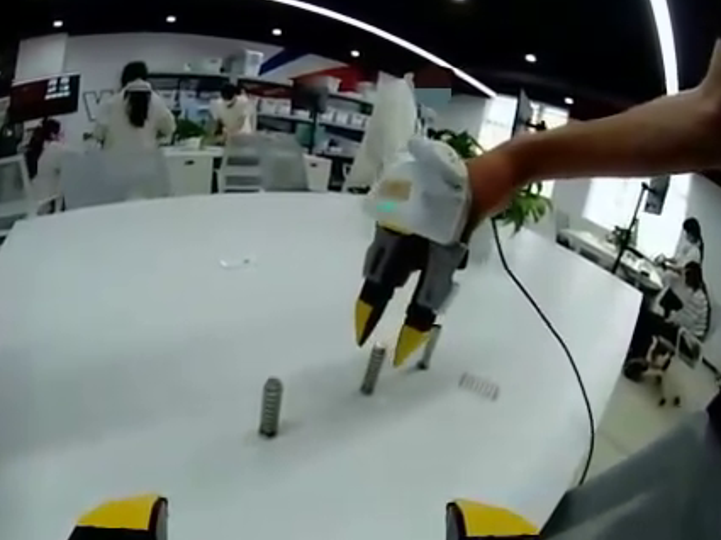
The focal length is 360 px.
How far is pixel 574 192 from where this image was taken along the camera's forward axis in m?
4.834

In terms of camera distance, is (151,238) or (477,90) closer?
(151,238)

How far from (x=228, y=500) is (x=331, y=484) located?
0.082m

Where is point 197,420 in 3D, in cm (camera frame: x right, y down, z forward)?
(-14.1, 12.8, 26.9)

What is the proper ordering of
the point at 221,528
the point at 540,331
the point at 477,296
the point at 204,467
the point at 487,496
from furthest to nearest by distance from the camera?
the point at 477,296 → the point at 540,331 → the point at 487,496 → the point at 204,467 → the point at 221,528

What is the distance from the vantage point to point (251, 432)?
0.895 ft

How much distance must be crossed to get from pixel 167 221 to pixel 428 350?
2.277ft

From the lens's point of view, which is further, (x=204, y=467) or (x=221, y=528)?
(x=204, y=467)

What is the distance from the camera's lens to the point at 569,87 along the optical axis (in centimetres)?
434.4

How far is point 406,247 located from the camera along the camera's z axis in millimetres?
326

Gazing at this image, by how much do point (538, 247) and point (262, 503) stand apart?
1618mm

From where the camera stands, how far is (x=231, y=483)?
21.9 cm

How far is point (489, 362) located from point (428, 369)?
0.363 ft

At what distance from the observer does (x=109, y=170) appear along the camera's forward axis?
1.043 metres

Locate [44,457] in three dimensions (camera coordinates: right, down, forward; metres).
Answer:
(-0.254, 0.139, 0.174)

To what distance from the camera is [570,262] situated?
1.457 meters

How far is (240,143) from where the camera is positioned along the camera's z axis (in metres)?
2.787

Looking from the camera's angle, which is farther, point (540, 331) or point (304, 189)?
point (304, 189)

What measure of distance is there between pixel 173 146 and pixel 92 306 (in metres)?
3.365

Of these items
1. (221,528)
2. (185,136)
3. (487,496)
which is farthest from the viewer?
(185,136)

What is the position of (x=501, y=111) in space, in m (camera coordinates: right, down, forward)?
(2.537, -2.905, 5.636)

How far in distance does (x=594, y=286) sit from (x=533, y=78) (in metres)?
5.062

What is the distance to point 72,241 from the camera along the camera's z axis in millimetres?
584
